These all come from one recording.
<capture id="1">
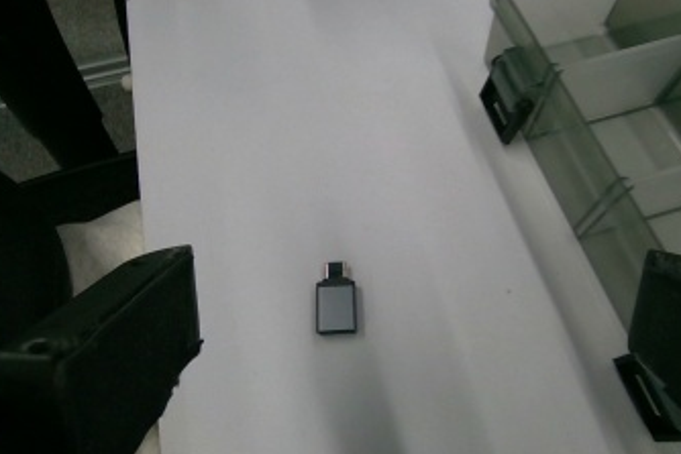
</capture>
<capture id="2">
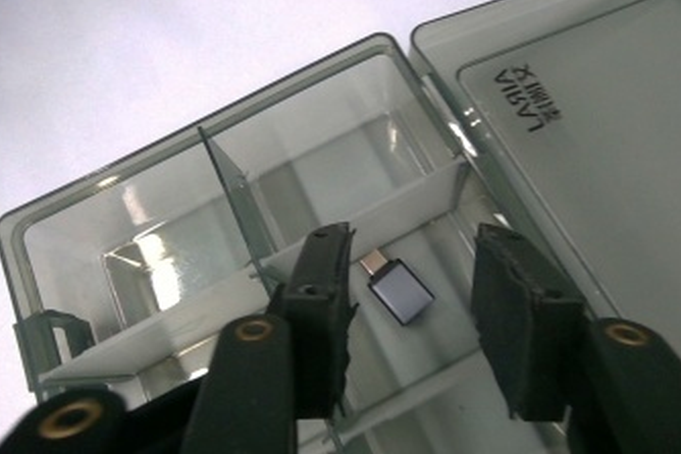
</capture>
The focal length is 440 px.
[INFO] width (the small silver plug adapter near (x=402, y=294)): 15 mm.
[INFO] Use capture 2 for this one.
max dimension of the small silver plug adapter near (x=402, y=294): 26 mm.
